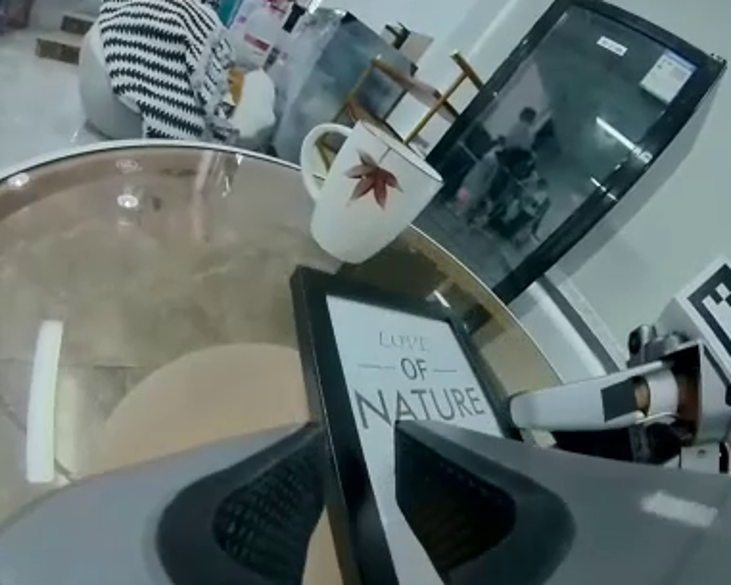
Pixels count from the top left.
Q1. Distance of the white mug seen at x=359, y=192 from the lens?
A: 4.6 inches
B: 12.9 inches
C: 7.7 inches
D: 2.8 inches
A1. C

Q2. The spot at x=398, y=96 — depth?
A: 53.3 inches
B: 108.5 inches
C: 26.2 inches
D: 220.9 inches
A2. A

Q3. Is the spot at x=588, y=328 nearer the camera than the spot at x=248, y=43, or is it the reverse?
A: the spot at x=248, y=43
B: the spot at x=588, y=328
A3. B

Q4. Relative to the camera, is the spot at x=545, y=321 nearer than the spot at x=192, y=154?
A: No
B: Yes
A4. A

